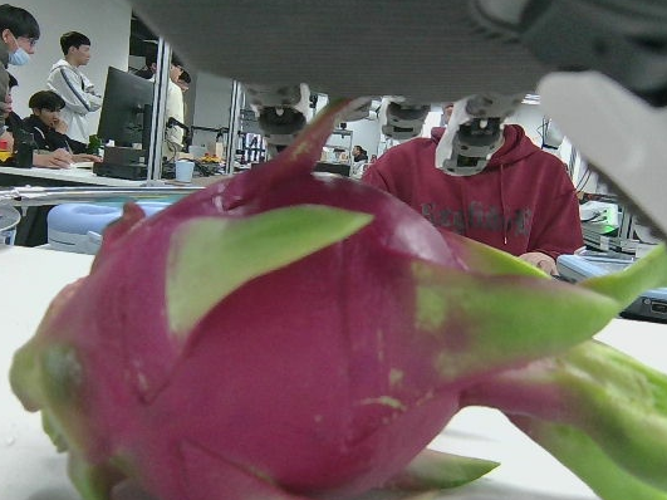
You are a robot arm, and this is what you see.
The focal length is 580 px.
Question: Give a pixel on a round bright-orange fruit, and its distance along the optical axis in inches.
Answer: can't see any round bright-orange fruit

